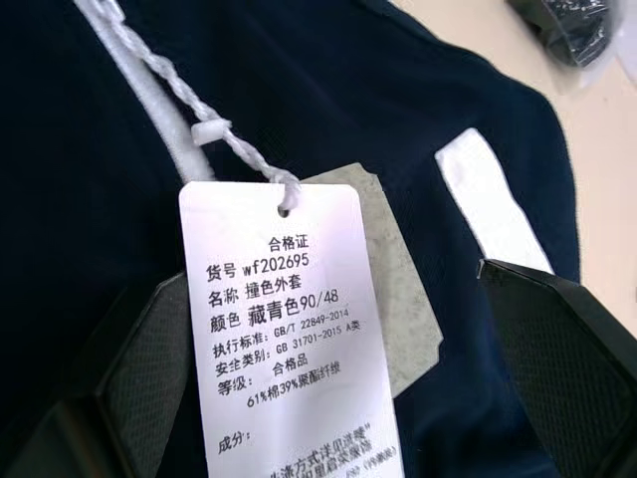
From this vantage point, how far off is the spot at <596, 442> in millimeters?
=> It's roughly 62 mm from the lens.
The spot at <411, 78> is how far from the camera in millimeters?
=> Close to 179 mm.
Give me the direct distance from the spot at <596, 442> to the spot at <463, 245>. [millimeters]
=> The distance is about 97 mm.
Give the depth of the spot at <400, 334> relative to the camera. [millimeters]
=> It's about 127 mm away.
